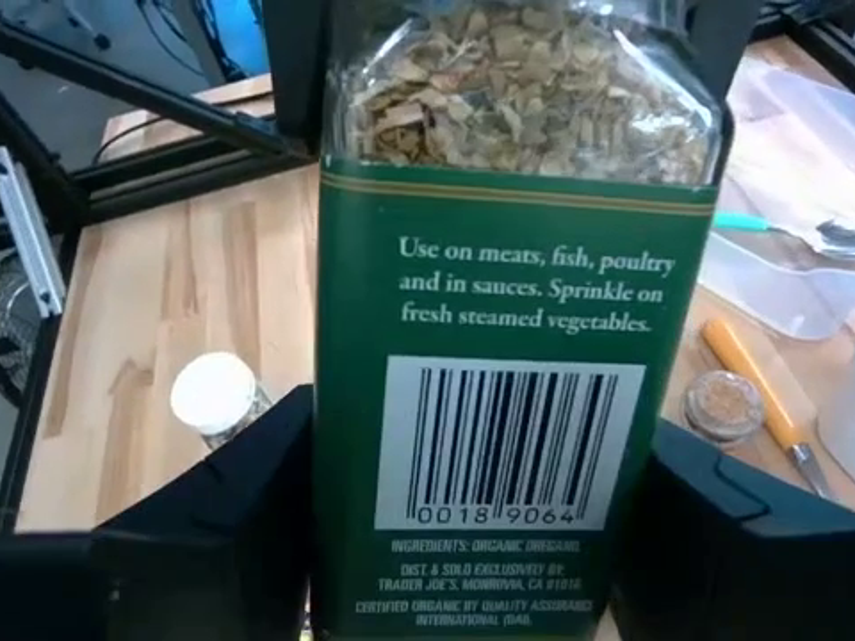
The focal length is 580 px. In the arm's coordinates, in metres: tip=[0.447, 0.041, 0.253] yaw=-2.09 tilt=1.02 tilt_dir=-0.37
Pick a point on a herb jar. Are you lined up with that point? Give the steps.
Herb jar: at (521, 305)
Spot straight below the gripper: (458, 415)
Error right in the image ≈ 0.013 m
Error up in the image ≈ -0.012 m, after correcting for the viewing angle (in raw pixels, the point is above the landing spot)
Image right, in the arm's axes = (cos(yaw), sin(yaw)) = (cos(-2.09), sin(-2.09)) = (-0.496, -0.868)
Image up, in the arm's axes = (-sin(yaw), cos(yaw)) = (0.868, -0.496)
Move = error right × image right + error up × image up = 0.013 × (-0.496, -0.868) + (-0.012) × (0.868, -0.496) = (-0.017, -0.005) m
Target = tip + move = (0.447, 0.041) + (-0.017, -0.005) = (0.430, 0.036) m
Length of the move = √((-0.017)² + (-0.005)²) = 0.018 m
Lined up (within 0.02 m)? 0.018 < 0.02, so yes
